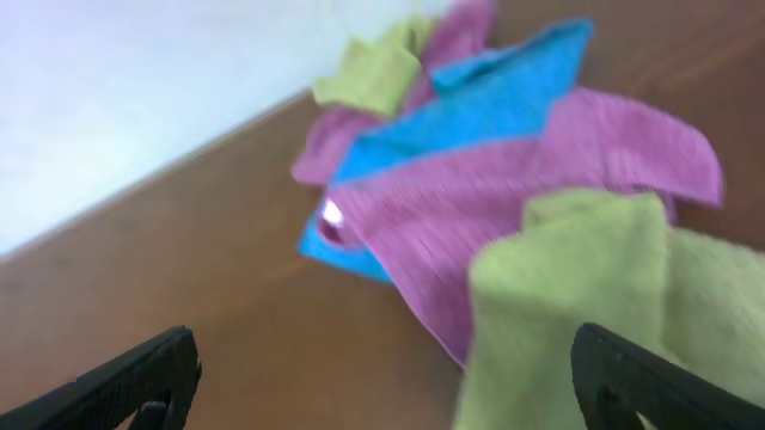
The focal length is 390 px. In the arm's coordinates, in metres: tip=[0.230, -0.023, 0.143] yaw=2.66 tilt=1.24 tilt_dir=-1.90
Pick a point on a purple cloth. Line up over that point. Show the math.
Purple cloth: at (478, 190)
Where the gripper would land: below the image
Gap right in the image ≈ 0.027 m
Gap up in the image ≈ 0.152 m
Image right, in the arm's axes = (cos(yaw), sin(yaw)) = (cos(2.66), sin(2.66)) = (-0.886, 0.463)
Image up, in the arm's axes = (-sin(yaw), cos(yaw)) = (-0.463, -0.886)
Move = gap right · image right + gap up · image up = 0.027 · (-0.886, 0.463) + 0.152 · (-0.463, -0.886) = (-0.094, -0.122) m
Goal = tip + move = (0.230, -0.023) + (-0.094, -0.122) = (0.136, -0.145) m
Length of the move = √((-0.094)² + (-0.122)²) = 0.154 m
Lined up before the move (within 0.02 m)? 0.154 ≥ 0.02, so no
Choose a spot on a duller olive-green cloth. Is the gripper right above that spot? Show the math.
Duller olive-green cloth: at (377, 72)
Where the gripper would land: below the image
Gap right in the image ≈ -0.046 m
Gap up in the image ≈ 0.370 m
Image right, in the arm's axes = (cos(yaw), sin(yaw)) = (cos(2.66), sin(2.66)) = (-0.886, 0.463)
Image up, in the arm's axes = (-sin(yaw), cos(yaw)) = (-0.463, -0.886)
Move = gap right · image right + gap up · image up = -0.046 · (-0.886, 0.463) + 0.370 · (-0.463, -0.886) = (-0.131, -0.349) m
Goal = tip + move = (0.230, -0.023) + (-0.131, -0.349) = (0.099, -0.372) m
Length of the move = √((-0.131)² + (-0.349)²) = 0.373 m
Lined up (within 0.02 m)? 0.373 ≥ 0.02, so no
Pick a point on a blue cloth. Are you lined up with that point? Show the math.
Blue cloth: at (478, 108)
Where the gripper would land: below the image
Gap right in the image ≈ 0.044 m
Gap up in the image ≈ 0.255 m
Image right, in the arm's axes = (cos(yaw), sin(yaw)) = (cos(2.66), sin(2.66)) = (-0.886, 0.463)
Image up, in the arm's axes = (-sin(yaw), cos(yaw)) = (-0.463, -0.886)
Move = gap right · image right + gap up · image up = 0.044 · (-0.886, 0.463) + 0.255 · (-0.463, -0.886) = (-0.157, -0.206) m
Goal = tip + move = (0.230, -0.023) + (-0.157, -0.206) = (0.073, -0.229) m
Length of the move = √((-0.157)² + (-0.206)²) = 0.259 m
Lined up (within 0.02 m)? 0.259 ≥ 0.02, so no
